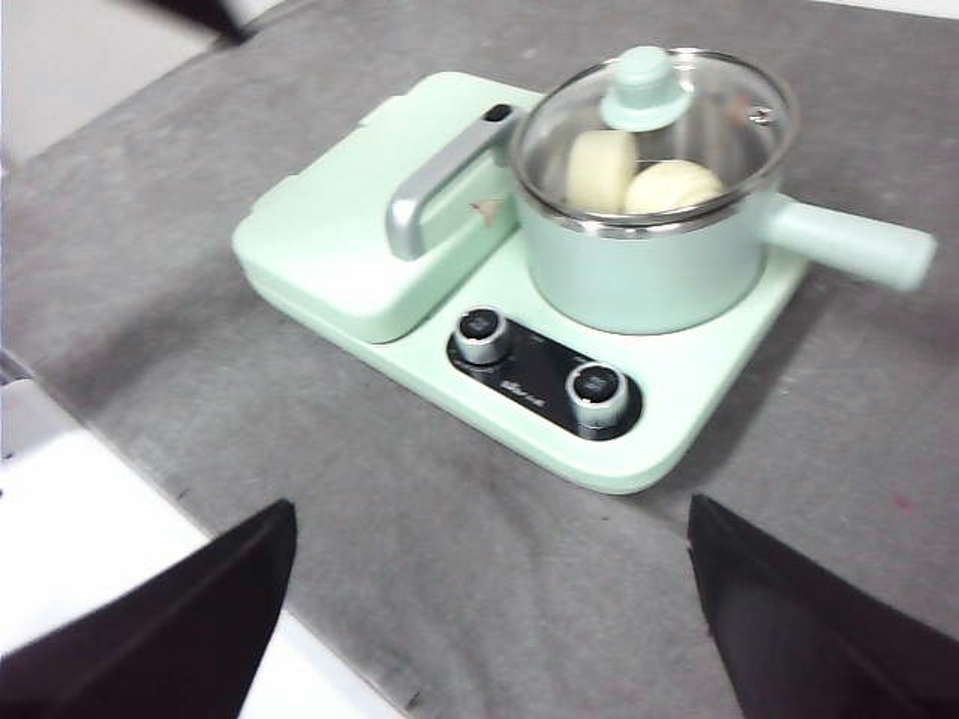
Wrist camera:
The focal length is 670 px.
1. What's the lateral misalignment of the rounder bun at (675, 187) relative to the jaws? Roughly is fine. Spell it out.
Right: one hundred six millimetres
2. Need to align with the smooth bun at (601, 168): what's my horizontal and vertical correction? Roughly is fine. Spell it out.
Right: sixty-seven millimetres, then up: thirty millimetres
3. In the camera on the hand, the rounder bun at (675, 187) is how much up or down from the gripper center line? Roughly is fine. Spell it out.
Up: twenty-two millimetres
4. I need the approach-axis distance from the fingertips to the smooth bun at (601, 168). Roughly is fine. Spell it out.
Three hundred twenty-five millimetres
